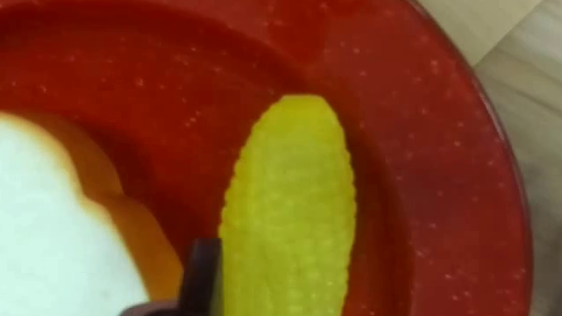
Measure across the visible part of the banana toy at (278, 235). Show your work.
Physical size ≈ 3.9 cm
Opposite edges: (218, 227), (353, 245)
Size in the image = √((353 - 218)² + (245 - 227)²) = 136 px
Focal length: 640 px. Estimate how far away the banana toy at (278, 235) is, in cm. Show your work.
Depth = focal length × physical size / size in the image = 640 × 3.9 / 136 = 18.4 cm
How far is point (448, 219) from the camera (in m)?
0.19
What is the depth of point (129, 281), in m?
0.18
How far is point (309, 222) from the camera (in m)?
0.18
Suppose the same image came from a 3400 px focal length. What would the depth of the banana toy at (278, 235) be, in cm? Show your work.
Depth = focal length × physical size / size in the image = 3400 × 3.9 / 136 = 97.5 cm
